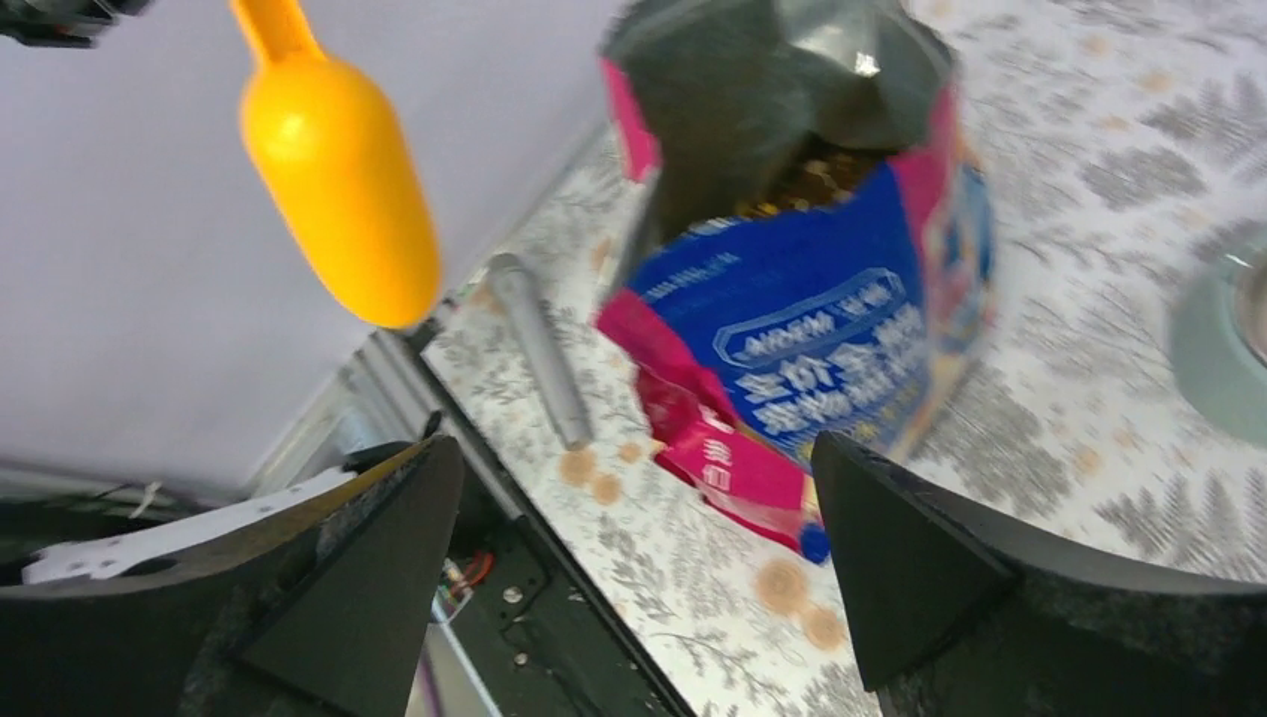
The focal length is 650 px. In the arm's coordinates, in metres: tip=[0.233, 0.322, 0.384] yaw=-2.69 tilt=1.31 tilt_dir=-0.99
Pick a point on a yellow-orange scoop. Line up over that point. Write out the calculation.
Yellow-orange scoop: at (323, 135)
Where the gripper would land: (874, 575)
Error right in the picture ≈ -0.124 m
Error up in the picture ≈ 0.132 m
Picture right, in the arm's axes = (cos(yaw), sin(yaw)) = (cos(-2.69), sin(-2.69)) = (-0.900, -0.436)
Picture up, in the arm's axes = (-sin(yaw), cos(yaw)) = (0.436, -0.900)
Move = error right · picture right + error up · picture up = -0.124 · (-0.900, -0.436) + 0.132 · (0.436, -0.900) = (0.169, -0.065) m
New position = tip + move = (0.233, 0.322) + (0.169, -0.065) = (0.402, 0.257) m
Length of the move = √(0.169² + (-0.065)²) = 0.181 m
Lined up before moving (within 0.02 m)? 0.181 ≥ 0.02, so no
